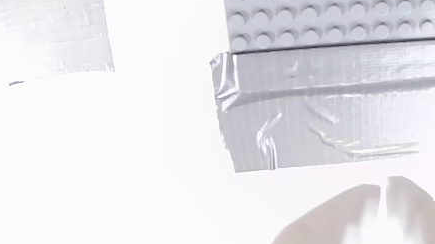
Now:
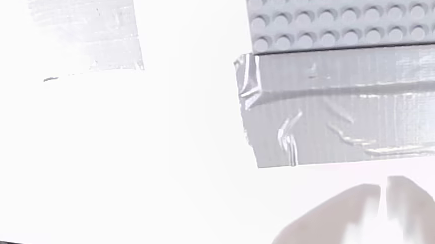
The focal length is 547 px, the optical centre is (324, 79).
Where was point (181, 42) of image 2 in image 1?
[154, 41]
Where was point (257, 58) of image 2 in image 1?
[235, 57]
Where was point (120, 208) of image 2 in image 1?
[91, 217]
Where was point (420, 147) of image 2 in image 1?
[404, 147]
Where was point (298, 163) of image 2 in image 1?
[277, 167]
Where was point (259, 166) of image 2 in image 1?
[236, 171]
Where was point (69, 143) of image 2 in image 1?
[37, 150]
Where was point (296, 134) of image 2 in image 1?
[276, 136]
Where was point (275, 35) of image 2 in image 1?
[254, 33]
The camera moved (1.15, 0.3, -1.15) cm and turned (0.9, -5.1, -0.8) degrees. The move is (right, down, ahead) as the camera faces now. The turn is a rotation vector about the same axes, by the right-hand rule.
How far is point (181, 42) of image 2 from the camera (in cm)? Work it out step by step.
In image 1: (154, 41)
Lens distortion: too large to triangulate
Depth ≈ 21.4 cm
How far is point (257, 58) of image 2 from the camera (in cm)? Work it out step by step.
In image 1: (235, 57)
Lens distortion: small
Without the rotation = (235, 57) rotated by (-0.9, 5.1, 0.8) degrees = (285, 65)
Parallax in x = 285 − 257 = 28 px
Pixels from centre = 285 − 324 = -39 px
Depth = (focal length × move right − pixels from centre × move ahead) / parallax = (547 × 1.15 − (-39) × (-1.15)) / 28 = (629.05 − 44.85) / 28 = 584.2 / 28 = 20.9 cm
